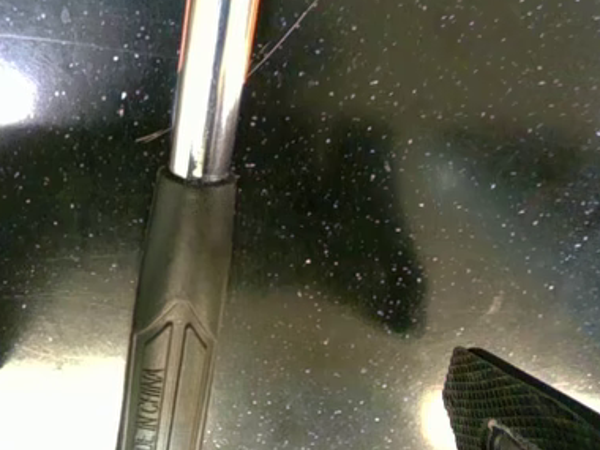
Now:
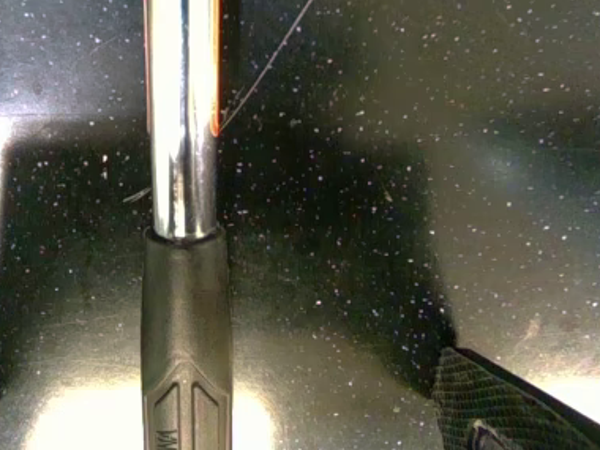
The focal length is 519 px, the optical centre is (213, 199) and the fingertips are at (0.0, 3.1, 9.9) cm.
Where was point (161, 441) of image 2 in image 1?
[147, 379]
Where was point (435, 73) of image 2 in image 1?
[447, 54]
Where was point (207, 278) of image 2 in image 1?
[216, 222]
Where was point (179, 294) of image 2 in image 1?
[187, 234]
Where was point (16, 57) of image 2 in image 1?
out of view
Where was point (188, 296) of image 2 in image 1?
[196, 236]
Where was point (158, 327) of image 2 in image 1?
[161, 266]
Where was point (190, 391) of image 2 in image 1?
[183, 332]
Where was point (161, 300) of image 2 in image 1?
[169, 239]
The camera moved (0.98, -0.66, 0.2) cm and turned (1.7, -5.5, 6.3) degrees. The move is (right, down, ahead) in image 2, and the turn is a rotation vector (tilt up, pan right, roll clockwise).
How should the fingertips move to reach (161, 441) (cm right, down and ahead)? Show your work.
Match in image 1: (147, 379)
Lens distortion: small
With the camera's turn undone = (147, 379) rotated by (-1.7, 5.5, -6.3) degrees = (218, 399)
Disparity in x = 218 − 161 = 57 px
Pixels from centre = 218 − 213 = 5 px
Depth = (focal length × move right − pixels from centre × move ahead) ÷ disparity = (519 × 0.98 − 5 × 0.2) ÷ 57 = (508.62 − 1) ÷ 57 = 507.62 ÷ 57 = 8.9 cm
Right of the camera = (x − centre x) × depth ÷ focal length = (161 − 213) × 8.9 ÷ 519 = -0.9 cm
Down from the camera = (y − centre y) × depth ÷ focal length = (441 − 199) × 8.9 ÷ 519 = 4.1 cm
Offset = (right, down, depth) − fingertips = (-0.9, 4.1, 8.9) − (0.0, 3.1, 9.9) = (-0.9, 1.0, -1.0) cm
Would the fingertips close on that exact spot? yes
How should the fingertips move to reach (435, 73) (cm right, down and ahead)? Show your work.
Match in image 1: (447, 54)
Lens distortion: small
With the camera's turn undone = (447, 54) rotated by (-1.7, 5.5, -6.3) degrees = (490, 35)
Disparity in x = 490 − 435 = 55 px
Pixels from centre = 490 − 213 = 277 px
Depth = (focal length × move right − pixels from centre × move ahead) ÷ disparity = (519 × 0.98 − 277 × 0.2) ÷ 55 = (508.62 − 55.4) ÷ 55 = 453.22 ÷ 55 = 8.2 cm
Right of the camera = (x − centre x) × depth ÷ focal length = (435 − 213) × 8.2 ÷ 519 = 3.5 cm
Down from the camera = (y − centre y) × depth ÷ focal length = (73 − 199) × 8.2 ÷ 519 = -2.0 cm
Offset = (right, down, depth) − fingertips = (3.5, -2.0, 8.2) − (0.0, 3.1, 9.9) = (3.5, -5.1, -1.7) cm
Would the fingertips close on that exact spot? no
